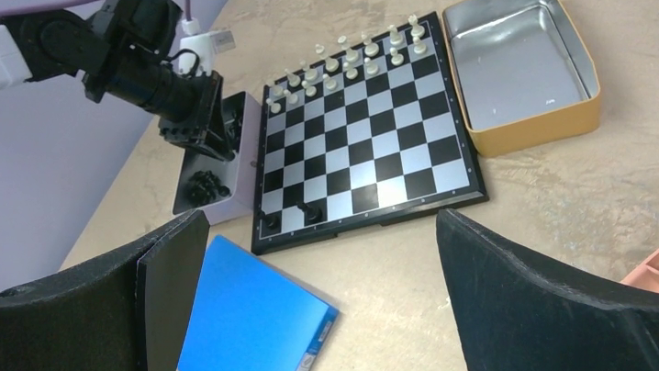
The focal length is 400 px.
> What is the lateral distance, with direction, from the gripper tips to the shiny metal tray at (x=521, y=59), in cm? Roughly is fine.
Should be 22 centimetres right.
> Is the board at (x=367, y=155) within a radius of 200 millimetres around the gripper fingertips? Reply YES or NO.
NO
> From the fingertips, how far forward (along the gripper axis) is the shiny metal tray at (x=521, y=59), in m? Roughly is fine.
Roughly 0.30 metres.
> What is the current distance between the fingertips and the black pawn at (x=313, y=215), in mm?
Around 316 millimetres, I'd say.
